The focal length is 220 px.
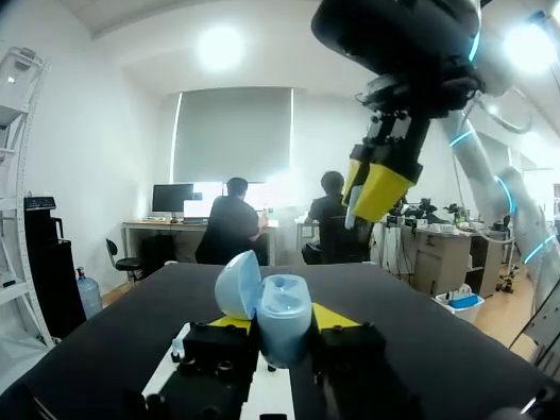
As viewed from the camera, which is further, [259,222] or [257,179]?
[257,179]

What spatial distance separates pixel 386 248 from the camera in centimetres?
237.3

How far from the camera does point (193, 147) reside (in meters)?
2.70

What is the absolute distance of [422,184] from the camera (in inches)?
110.02

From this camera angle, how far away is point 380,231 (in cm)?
253.6

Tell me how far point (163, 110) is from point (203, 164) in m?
1.09

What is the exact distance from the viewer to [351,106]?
2790 millimetres

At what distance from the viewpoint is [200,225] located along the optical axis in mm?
2035

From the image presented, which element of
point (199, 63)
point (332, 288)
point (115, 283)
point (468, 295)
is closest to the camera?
point (332, 288)

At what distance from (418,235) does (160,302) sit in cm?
199.9

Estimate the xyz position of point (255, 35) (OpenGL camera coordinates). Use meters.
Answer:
(-0.237, 1.664, -1.644)

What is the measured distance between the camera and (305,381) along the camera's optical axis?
0.20m

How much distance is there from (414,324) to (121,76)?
295.1 cm

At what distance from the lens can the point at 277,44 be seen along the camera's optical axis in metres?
1.79

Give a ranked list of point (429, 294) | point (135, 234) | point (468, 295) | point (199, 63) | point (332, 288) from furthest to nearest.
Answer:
1. point (135, 234)
2. point (199, 63)
3. point (429, 294)
4. point (468, 295)
5. point (332, 288)

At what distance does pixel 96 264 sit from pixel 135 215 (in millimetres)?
845

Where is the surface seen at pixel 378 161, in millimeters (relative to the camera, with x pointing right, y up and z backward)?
(57, 29, -119)

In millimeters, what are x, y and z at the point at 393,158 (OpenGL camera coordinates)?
(63, 29, -111)

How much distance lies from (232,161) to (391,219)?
2.00m

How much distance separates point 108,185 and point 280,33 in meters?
2.24

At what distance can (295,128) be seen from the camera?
9.048ft

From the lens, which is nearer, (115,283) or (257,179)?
(115,283)

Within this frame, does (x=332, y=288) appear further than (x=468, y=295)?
No
